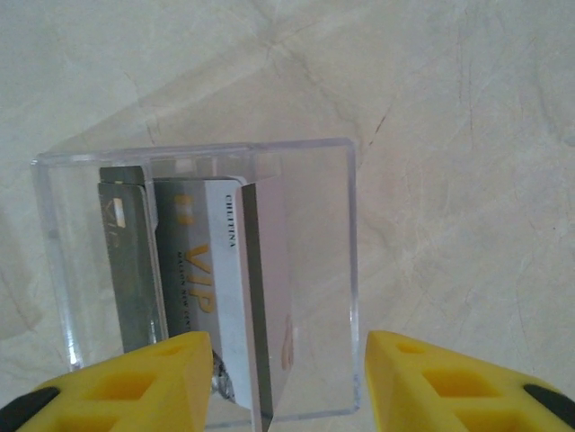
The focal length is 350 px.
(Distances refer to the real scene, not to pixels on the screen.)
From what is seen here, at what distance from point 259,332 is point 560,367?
0.819ft

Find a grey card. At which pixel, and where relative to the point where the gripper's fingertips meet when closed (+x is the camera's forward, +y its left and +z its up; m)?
(126, 270), offset (0.046, 0.063, 0.014)

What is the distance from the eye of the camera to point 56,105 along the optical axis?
147 mm

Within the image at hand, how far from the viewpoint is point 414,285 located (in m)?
0.208

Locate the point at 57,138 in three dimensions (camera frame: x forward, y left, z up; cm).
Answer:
(14.9, 9.6, 3.4)

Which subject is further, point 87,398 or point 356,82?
point 356,82

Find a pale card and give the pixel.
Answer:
[273, 270]

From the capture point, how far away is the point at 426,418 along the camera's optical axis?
56 mm

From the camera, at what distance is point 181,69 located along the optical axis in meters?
0.157

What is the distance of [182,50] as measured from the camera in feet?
0.511

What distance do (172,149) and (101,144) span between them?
0.030 meters

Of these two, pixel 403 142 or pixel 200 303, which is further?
pixel 403 142

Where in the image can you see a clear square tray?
[332,153]

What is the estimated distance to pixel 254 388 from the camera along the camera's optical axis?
0.126m

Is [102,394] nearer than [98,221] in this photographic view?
Yes

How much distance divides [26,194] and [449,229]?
0.217 metres

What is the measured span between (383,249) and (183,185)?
0.122 m

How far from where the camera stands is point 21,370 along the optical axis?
16.0cm

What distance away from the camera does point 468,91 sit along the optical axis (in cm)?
19.6

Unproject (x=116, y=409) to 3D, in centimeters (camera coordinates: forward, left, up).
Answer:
(5.8, 2.8, -3.2)

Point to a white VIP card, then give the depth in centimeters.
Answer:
(207, 270), 12.4 centimeters
